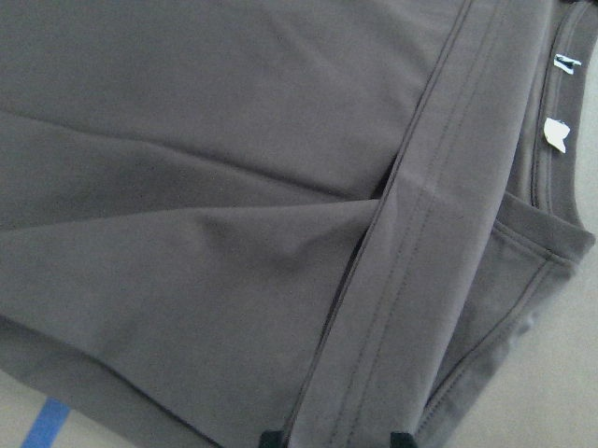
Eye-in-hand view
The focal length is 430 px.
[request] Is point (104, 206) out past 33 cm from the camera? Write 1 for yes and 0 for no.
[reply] 0
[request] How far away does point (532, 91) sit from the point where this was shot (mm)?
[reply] around 244 mm
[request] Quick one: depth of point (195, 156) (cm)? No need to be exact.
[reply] around 20 cm
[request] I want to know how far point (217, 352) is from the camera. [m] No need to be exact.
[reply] around 0.17 m
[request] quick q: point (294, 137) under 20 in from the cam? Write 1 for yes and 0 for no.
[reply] 1
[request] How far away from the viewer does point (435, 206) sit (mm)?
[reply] around 208 mm
